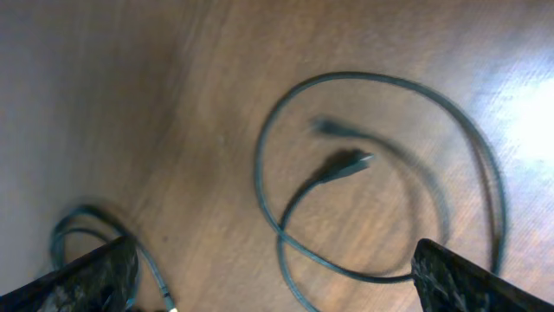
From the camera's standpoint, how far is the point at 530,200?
0.215 meters

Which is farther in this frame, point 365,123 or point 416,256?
point 365,123

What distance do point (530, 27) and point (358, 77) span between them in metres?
0.118

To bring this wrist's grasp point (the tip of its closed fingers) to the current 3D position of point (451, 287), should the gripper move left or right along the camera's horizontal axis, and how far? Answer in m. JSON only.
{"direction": "right", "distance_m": 0.048}

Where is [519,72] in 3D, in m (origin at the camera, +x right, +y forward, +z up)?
(0.178, 0.202, 0.060)

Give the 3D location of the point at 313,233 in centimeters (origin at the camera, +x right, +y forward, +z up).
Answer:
(3.8, 27.4, -7.7)

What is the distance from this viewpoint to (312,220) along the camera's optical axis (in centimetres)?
27.2

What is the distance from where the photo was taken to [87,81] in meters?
0.320

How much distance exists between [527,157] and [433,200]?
0.073 m

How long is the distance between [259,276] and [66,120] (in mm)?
298

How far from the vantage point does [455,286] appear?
74 mm

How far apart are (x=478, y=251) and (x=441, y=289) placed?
7.88 inches

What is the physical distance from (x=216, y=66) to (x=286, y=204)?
0.150m

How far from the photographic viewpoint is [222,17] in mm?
259

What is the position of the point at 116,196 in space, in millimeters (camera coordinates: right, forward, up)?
(-194, 342, -51)

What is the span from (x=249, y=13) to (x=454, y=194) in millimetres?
235

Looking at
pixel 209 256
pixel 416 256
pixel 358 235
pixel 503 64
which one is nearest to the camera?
pixel 416 256

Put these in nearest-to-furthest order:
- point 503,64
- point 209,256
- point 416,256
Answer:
point 416,256 → point 503,64 → point 209,256

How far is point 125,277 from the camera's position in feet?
0.293

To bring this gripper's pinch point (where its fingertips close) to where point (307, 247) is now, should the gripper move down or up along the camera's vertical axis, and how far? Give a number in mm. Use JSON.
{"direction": "down", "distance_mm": 57}

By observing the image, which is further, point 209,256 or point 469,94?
point 209,256

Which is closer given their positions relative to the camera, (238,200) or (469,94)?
(469,94)

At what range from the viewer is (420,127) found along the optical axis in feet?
0.749

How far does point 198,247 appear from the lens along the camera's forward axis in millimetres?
319

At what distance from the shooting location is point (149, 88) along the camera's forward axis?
0.298m

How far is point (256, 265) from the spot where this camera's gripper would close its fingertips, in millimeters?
224

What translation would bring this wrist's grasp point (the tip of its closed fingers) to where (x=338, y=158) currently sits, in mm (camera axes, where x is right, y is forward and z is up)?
(57, 158, 32)
